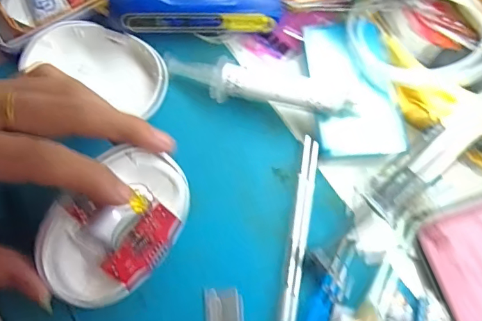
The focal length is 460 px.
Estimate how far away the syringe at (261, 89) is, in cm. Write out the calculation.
Edge pixels: (170, 75), (351, 96)
Physical size: about 11.5 cm
Apparent size = sqrt((351 - 170)^2 + (96 - 75)^2) = 182 px
Depth = focal length * physical size / apparent size = 460 * 11.5 / 182 = 29.1 cm
